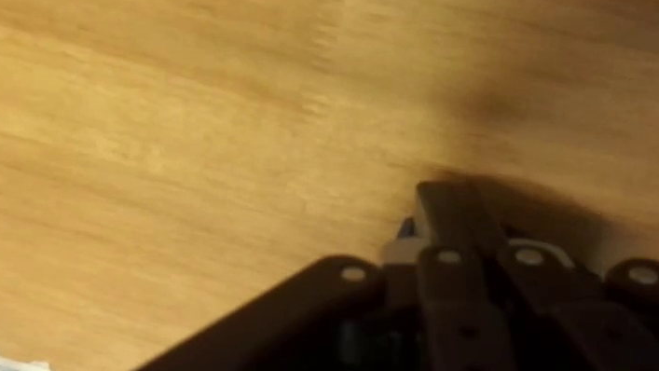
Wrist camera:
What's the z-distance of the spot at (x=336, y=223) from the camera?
The depth is 8.0 inches.
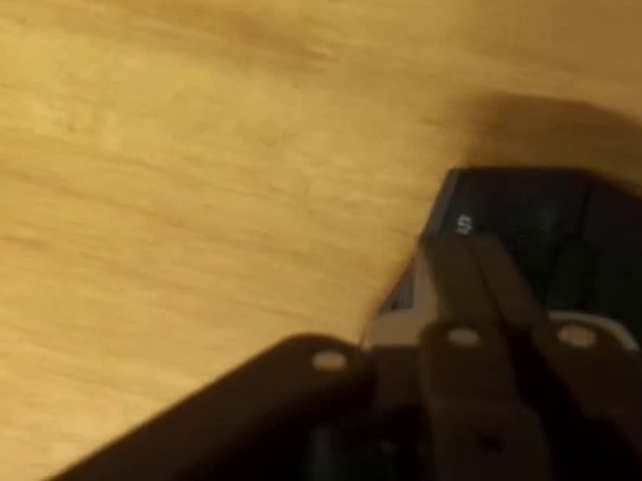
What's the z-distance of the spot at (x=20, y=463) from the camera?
The depth is 11.1 inches.
